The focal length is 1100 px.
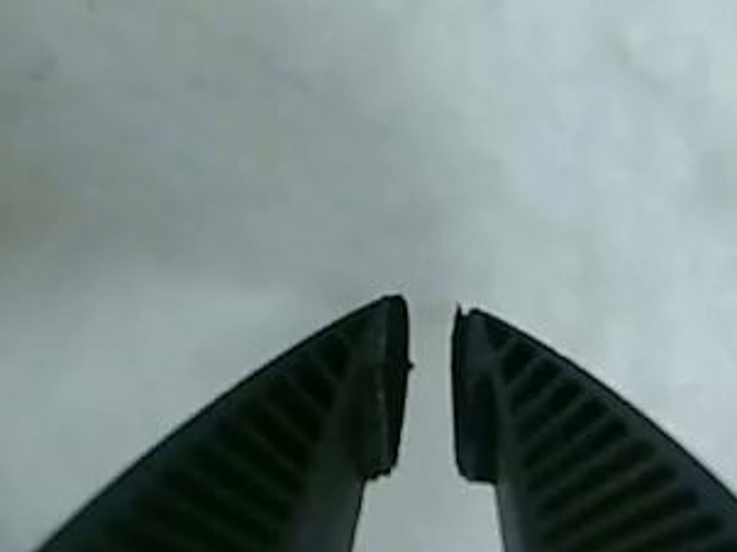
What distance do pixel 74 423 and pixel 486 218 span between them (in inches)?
2.52

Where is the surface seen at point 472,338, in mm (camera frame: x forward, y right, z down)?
(123, 12, 7)

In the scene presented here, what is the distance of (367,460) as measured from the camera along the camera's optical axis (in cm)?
12.1

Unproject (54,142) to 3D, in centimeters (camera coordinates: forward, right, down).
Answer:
(13.7, -3.8, -1.6)

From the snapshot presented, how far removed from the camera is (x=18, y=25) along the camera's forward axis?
13.1 centimetres

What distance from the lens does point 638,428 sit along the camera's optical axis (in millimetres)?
105

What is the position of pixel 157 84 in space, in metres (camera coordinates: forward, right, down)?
(0.133, -0.025, -0.023)

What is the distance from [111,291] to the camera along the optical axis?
0.146m

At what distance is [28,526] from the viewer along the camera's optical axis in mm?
165

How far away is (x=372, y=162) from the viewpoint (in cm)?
13.4

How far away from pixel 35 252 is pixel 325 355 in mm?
46

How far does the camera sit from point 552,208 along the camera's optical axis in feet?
0.441

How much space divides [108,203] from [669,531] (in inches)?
3.18

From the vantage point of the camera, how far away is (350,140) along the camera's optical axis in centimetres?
13.3

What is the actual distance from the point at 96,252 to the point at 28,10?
3.1 centimetres

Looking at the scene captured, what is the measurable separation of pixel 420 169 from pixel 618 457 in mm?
47

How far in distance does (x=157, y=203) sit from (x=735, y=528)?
0.263 feet

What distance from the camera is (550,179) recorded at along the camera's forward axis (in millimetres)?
133
